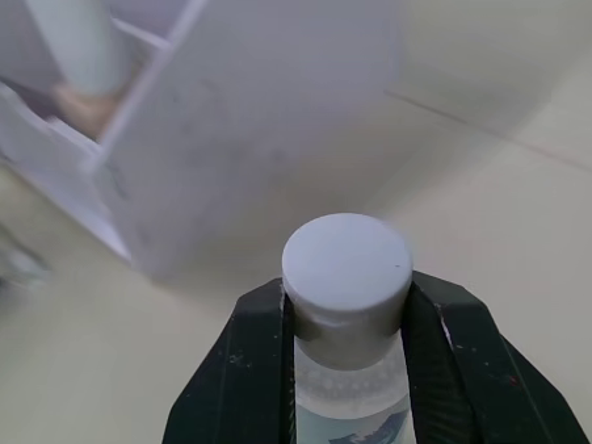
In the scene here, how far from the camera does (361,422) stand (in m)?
0.103

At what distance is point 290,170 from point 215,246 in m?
0.059

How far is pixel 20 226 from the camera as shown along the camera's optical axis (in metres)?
0.257

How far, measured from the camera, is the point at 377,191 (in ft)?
0.821

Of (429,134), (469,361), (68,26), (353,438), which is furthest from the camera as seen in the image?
(429,134)

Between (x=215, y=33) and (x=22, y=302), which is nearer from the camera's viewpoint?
(x=215, y=33)

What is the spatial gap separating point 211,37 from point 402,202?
11.3 centimetres

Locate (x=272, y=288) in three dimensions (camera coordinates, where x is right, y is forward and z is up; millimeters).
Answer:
(-4, 90, -12)

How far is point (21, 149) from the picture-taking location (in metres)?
0.249

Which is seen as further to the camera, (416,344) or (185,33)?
(185,33)

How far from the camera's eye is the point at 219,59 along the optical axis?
0.642 ft

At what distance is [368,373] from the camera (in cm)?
9.7

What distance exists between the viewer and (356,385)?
98 mm

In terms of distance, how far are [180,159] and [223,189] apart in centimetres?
3.5

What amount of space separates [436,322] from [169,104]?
141 mm

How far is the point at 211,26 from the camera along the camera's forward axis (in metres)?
0.185

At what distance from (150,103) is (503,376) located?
0.151m

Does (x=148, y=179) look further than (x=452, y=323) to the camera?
Yes

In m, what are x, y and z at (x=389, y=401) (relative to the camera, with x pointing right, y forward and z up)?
(0.019, 0.102, -0.036)

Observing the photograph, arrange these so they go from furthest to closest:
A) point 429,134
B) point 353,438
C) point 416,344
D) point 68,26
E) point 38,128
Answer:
point 429,134, point 38,128, point 68,26, point 353,438, point 416,344

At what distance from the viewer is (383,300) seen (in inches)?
3.26

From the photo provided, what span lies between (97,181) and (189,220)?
5.2 centimetres

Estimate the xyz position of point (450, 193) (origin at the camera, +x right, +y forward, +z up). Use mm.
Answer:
(73, 244, 13)
